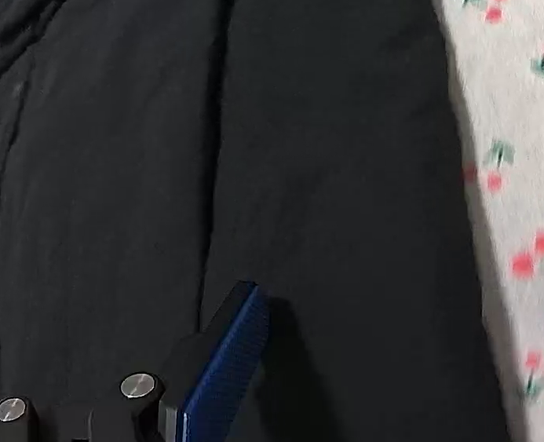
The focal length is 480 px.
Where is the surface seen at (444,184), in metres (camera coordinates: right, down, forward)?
(0.045, -0.009, 0.121)

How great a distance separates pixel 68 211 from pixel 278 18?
128 millimetres

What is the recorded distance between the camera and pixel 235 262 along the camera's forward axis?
14.8 cm

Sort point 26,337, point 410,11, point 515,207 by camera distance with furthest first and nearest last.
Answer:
point 26,337 → point 410,11 → point 515,207

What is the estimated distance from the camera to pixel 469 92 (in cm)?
12.3

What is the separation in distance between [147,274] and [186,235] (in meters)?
0.023

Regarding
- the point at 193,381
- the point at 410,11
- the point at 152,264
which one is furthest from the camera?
the point at 152,264

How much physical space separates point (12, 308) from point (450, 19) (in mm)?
239

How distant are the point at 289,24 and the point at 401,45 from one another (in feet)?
0.149

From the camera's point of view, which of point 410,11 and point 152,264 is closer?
point 410,11

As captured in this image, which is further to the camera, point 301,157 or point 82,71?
point 82,71

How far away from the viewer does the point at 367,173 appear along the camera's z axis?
0.434ft

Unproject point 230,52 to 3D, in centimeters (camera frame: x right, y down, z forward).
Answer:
(-1.8, -6.1, 17.5)

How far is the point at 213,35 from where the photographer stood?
18.3 cm

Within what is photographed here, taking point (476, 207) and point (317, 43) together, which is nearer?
point (476, 207)

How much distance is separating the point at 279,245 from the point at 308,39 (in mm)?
70

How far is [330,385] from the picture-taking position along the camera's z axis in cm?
12.2

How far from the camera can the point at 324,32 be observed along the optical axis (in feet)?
0.503

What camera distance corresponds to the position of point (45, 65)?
0.935 ft

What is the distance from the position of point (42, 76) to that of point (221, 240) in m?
0.210

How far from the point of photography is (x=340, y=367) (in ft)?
0.398

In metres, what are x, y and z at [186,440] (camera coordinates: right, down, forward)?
(-0.016, 0.037, 0.076)

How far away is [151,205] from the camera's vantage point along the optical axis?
0.581 ft
